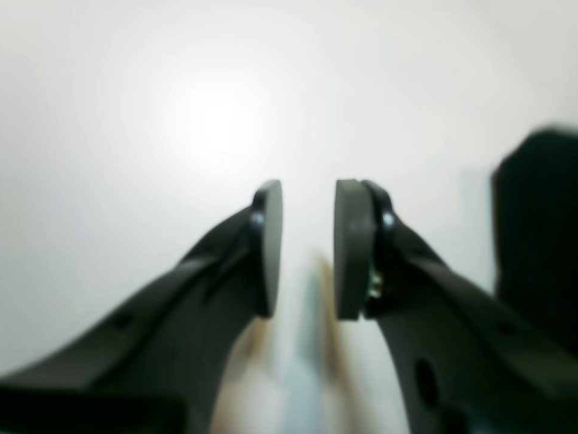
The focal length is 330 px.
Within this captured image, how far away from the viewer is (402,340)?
81 millimetres

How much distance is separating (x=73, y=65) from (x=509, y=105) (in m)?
0.230

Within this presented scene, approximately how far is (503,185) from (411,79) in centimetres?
7.8

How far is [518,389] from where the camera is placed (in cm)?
4.4

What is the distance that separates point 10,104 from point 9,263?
0.069 meters

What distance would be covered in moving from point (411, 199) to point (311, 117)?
0.067m

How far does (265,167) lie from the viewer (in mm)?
160

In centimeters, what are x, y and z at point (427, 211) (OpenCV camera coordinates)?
(7.3, -0.3, 16.7)

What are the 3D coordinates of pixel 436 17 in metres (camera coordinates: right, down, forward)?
(0.086, -0.117, 0.186)

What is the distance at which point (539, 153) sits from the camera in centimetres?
17.4

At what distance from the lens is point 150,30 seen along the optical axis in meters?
0.163

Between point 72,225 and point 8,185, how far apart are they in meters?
0.031

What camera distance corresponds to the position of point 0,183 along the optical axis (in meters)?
0.145

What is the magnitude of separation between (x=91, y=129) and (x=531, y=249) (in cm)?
22.5

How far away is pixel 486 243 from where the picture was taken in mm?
168

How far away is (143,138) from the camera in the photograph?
0.509 feet

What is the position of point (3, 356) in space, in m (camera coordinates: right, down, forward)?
(-0.112, 0.055, 0.135)

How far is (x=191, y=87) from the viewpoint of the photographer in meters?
0.161
